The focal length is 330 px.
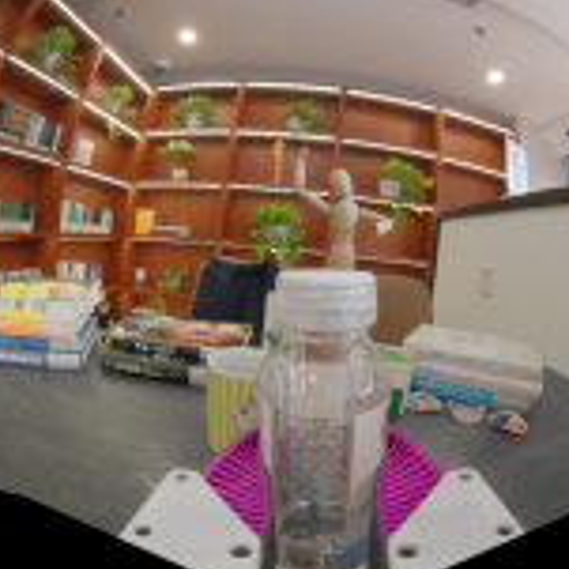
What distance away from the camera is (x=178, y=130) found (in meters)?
2.307

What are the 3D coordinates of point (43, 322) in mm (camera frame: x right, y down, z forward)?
(-404, 58, 430)

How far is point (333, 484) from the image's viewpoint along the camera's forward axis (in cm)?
9.4

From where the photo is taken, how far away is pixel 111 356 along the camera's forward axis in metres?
0.444

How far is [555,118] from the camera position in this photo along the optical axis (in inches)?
72.46

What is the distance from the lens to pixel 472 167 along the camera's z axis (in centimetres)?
224.6

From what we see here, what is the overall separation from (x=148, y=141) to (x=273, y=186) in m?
1.187

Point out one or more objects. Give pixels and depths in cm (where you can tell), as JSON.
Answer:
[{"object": "flat box", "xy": [476, 363], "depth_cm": 41.2}, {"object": "grey table", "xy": [65, 420], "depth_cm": 28.7}, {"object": "clear plastic bottle", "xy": [322, 420]}]

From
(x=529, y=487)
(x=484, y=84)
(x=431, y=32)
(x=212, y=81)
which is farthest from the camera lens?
(x=212, y=81)

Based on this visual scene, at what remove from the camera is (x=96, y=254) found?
92.19 inches

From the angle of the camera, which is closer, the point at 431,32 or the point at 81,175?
the point at 431,32

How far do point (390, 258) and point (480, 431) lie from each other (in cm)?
224.0

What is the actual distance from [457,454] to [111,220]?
274.0 centimetres

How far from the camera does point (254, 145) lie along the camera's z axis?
8.147 feet

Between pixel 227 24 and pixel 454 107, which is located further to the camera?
pixel 454 107

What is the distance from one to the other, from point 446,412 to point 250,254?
7.441ft

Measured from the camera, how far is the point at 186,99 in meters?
2.239

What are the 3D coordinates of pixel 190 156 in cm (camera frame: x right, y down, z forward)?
(-78.1, -103.1, 245.2)
